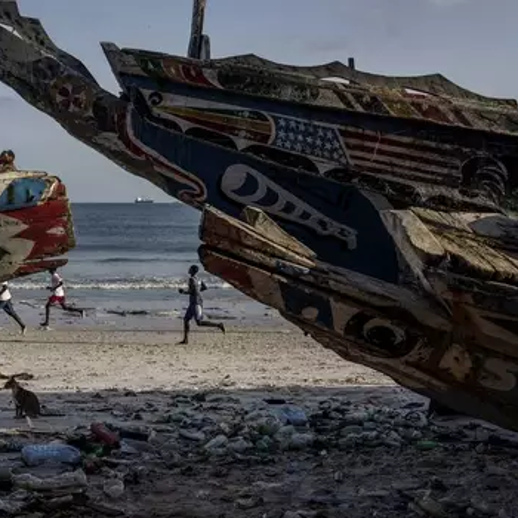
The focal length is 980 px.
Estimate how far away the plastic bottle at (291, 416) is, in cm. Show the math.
Edges: (274, 411), (307, 416)
True size ≈ 30.2 cm
Apparent size = sqrt((307 - 274)^2 + (416 - 411)^2) = 33 px
Distance = focal length * true size / apparent size = 980 * 30.2 / 33 = 896.8 cm
